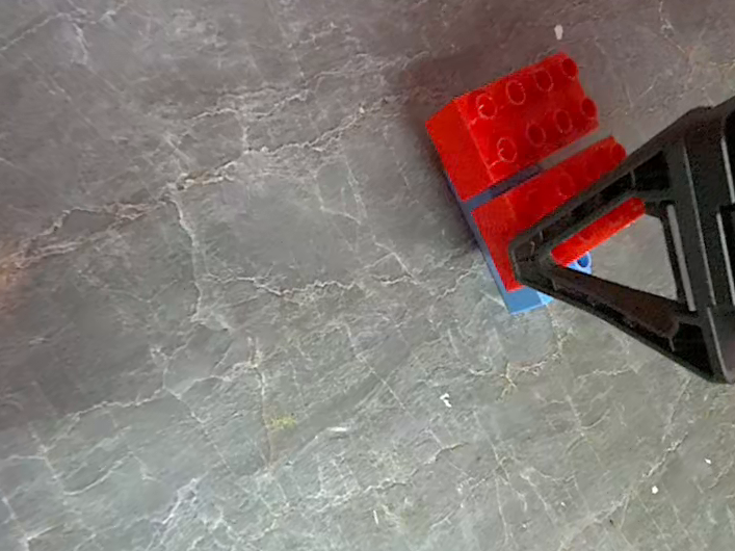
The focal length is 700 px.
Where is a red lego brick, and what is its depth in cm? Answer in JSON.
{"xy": [527, 113], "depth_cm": 26.2}
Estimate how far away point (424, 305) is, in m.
0.273
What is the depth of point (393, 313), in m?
0.266
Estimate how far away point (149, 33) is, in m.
0.244
